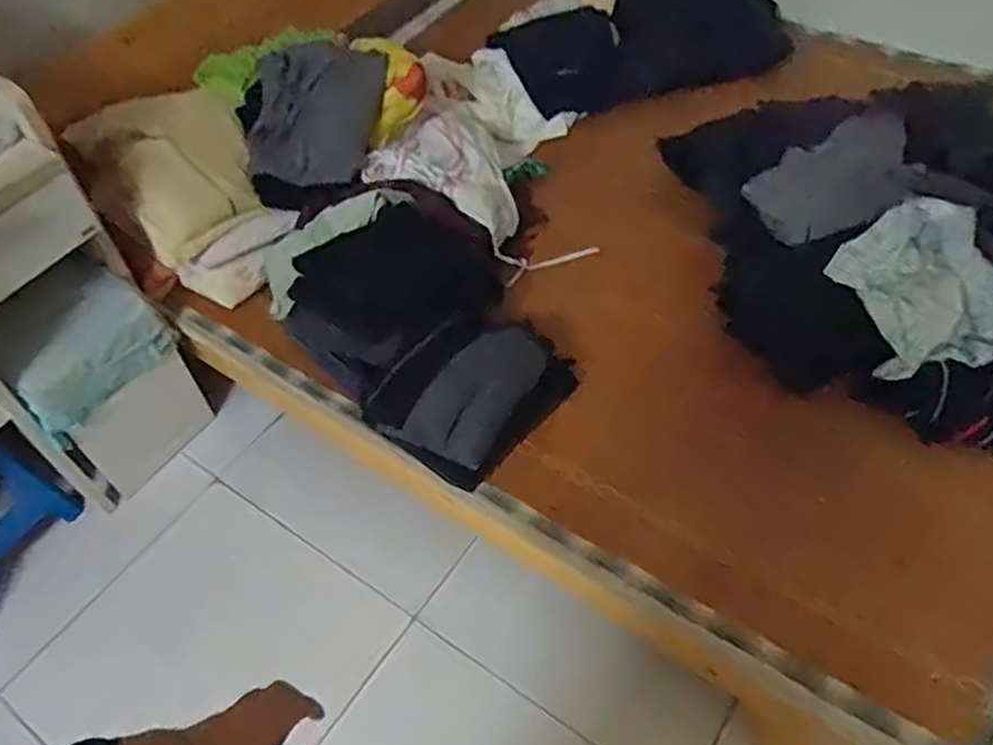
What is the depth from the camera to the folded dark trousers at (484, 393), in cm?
142.1
